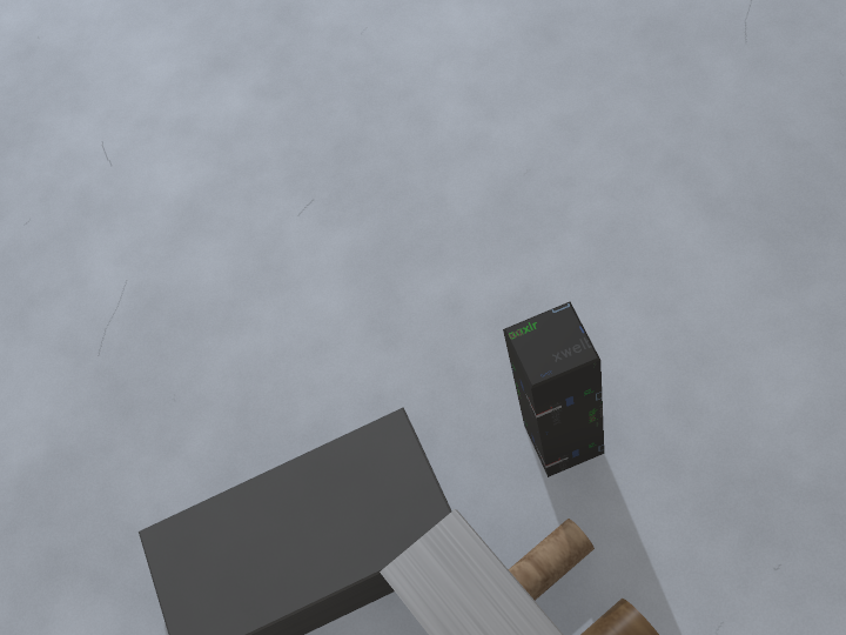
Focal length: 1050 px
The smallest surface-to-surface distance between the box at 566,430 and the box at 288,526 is 41 mm.
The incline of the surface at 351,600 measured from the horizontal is 90°.
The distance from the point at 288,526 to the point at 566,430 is 112 mm.
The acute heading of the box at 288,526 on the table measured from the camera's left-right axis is 23°.
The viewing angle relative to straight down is 29°.
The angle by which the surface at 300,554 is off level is 0°.
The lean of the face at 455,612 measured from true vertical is 90°.
